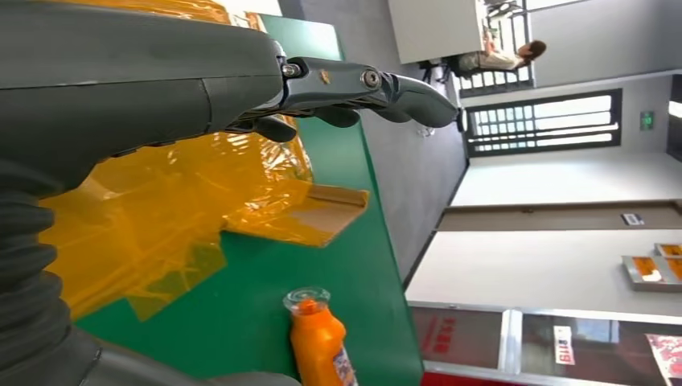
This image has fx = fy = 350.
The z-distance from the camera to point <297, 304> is 361 mm.
